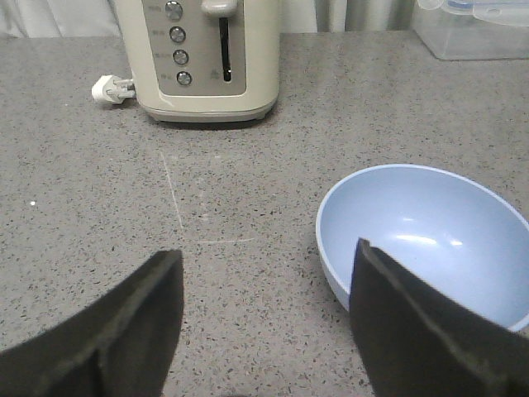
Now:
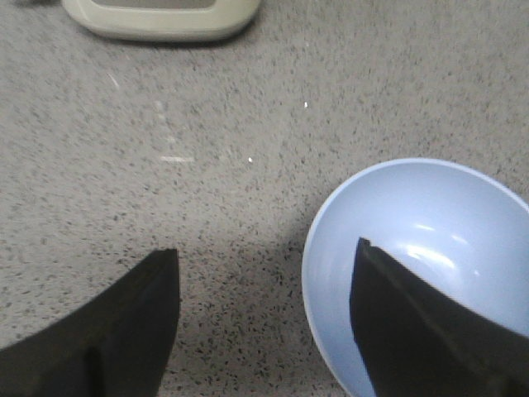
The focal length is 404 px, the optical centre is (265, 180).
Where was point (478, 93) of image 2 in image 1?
[451, 150]
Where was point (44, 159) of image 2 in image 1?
[116, 197]
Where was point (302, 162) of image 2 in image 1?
[315, 195]
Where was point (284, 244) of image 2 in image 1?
[304, 249]
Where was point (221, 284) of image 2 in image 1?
[253, 277]
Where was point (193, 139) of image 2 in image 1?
[229, 182]
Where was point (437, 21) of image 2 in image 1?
[412, 108]
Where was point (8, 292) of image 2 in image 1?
[81, 283]
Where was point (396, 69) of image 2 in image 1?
[383, 136]
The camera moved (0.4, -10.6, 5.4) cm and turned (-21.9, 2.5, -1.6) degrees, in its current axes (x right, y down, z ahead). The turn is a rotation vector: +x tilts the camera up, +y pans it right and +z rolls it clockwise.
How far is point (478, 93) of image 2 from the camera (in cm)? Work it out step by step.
Same point in image 1: (451, 150)
Lens distortion: small
Corrected for the turn = (451, 150) rotated by (21.9, -2.5, 1.6) degrees = (451, -10)
Parallax in y = -10 − 93 = -103 px
Pixels from centre = -10 − 180 = -190 px
Depth = (focal length × move down − pixels from centre × move ahead) / parallax = (404 × (-10.6) − (-190) × 5.4) / (-103) = (-4282.4 − (-1026)) / (-103) = -3256.4 / (-103) = 31.6 cm
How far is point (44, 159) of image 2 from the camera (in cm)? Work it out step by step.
Same point in image 1: (116, 197)
Lens distortion: small
Corrected for the turn = (116, 197) rotated by (21.9, -2.5, 1.6) degrees = (87, 31)
Parallax in y = 31 − 159 = -128 px
Pixels from centre = 31 − 180 = -149 px
Depth = (focal length × move down − pixels from centre × move ahead) / parallax = (404 × (-10.6) − (-149) × 5.4) / (-128) = (-4282.4 − (-804.6)) / (-128) = -3477.8 / (-128) = 27.2 cm
